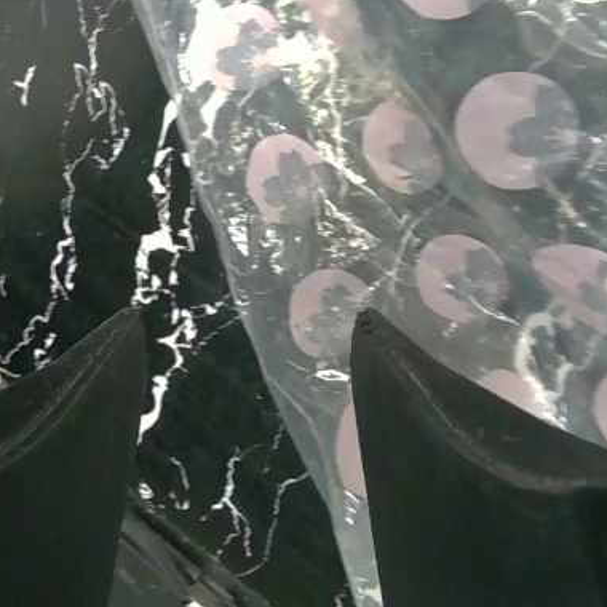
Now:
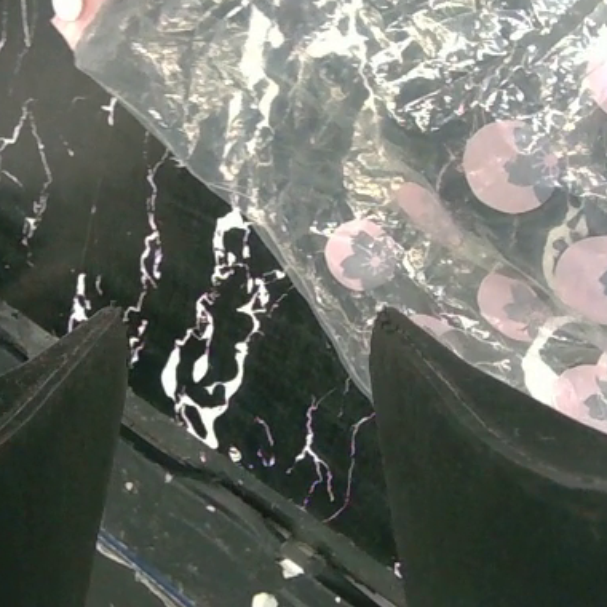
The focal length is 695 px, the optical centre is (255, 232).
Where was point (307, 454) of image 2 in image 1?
[225, 505]
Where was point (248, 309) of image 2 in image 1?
[171, 341]
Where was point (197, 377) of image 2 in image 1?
hidden
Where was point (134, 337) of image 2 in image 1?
[42, 349]
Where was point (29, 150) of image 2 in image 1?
out of view
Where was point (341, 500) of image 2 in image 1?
[258, 558]
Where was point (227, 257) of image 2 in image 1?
[151, 281]
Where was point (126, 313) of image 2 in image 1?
[34, 322]
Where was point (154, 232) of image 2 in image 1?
[68, 237]
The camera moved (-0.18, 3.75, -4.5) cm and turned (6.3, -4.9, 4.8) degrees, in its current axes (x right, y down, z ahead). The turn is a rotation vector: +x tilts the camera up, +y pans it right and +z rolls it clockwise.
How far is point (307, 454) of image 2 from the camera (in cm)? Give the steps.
Same point in image 1: (225, 505)
Lens distortion: small
Without the rotation = (225, 505) rotated by (-6.3, 4.9, -4.8) degrees = (312, 597)
Shift in y = 597 - 454 = 143 px
Pixels from centre = 597 - 232 = 365 px
Depth = (focal length × move down - pixels from centre × move ahead) / shift = (695 × 3.75 - 365 × (-4.5)) / 143 = (2606.25 - (-1642.5)) / 143 = 4248.75 / 143 = 29.7 cm
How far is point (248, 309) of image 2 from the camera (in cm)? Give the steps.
Same point in image 1: (171, 341)
Lens distortion: small
Without the rotation = (171, 341) rotated by (-6.3, 4.9, -4.8) degrees = (242, 424)
Shift in y = 424 - 309 = 115 px
Pixels from centre = 424 - 232 = 192 px
Depth = (focal length × move down - pixels from centre × move ahead) / shift = (695 × 3.75 - 192 × (-4.5)) / 115 = (2606.25 - (-864)) / 115 = 3470.25 / 115 = 30.2 cm
